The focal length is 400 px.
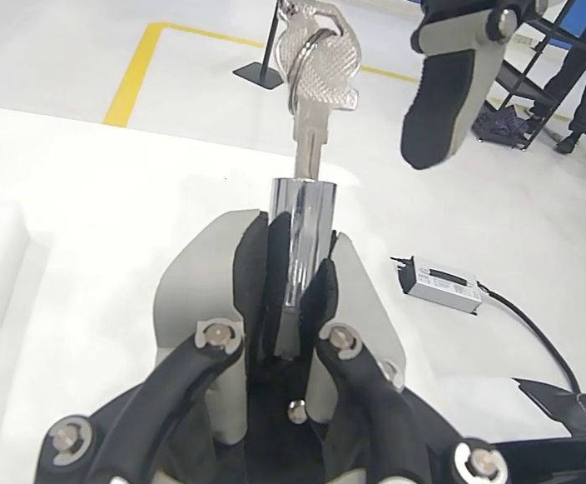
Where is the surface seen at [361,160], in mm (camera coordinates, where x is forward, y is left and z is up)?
(2065, -348, 415)

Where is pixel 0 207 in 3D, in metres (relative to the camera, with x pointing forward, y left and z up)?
(0.349, 0.276, 0.033)

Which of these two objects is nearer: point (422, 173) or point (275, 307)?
point (275, 307)

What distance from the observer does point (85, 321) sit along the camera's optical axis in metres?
0.347

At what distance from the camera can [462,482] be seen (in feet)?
0.222

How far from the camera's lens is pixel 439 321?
138.6cm

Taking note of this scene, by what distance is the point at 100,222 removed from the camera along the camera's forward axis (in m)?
0.433

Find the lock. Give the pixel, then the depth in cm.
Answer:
[303, 264], 10.7 cm

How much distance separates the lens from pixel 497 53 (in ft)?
0.491

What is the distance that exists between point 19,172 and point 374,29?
4199 millimetres

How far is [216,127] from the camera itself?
187.9 cm

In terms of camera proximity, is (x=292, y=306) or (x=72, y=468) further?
(x=292, y=306)

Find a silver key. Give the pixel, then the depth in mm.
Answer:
(320, 76), 117 mm

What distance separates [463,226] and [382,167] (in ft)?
1.604

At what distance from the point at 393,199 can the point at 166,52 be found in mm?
1606

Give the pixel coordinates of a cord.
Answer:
[530,324]

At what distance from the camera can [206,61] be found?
239.3 centimetres

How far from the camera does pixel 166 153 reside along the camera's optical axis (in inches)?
21.88

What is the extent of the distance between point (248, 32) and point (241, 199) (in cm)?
287.2

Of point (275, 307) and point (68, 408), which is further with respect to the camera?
point (68, 408)
